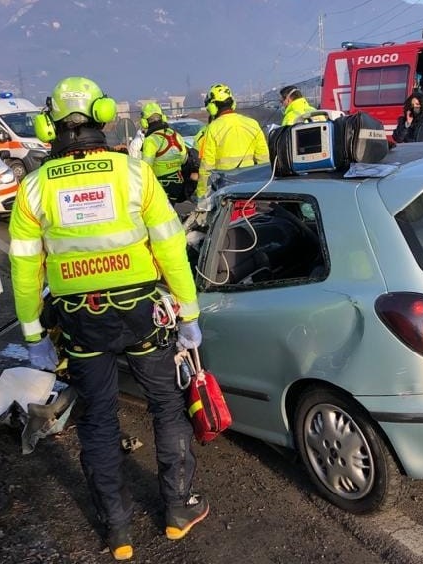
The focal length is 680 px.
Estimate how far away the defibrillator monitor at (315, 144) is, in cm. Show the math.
Endpoints: (307, 122), (307, 172)
True span ≈ 23.8 cm
Span in the image = 172 - 122 = 50 px
Distance = focal length × true span / span in the image = 680 × 23.8 / 50 = 323.7 cm
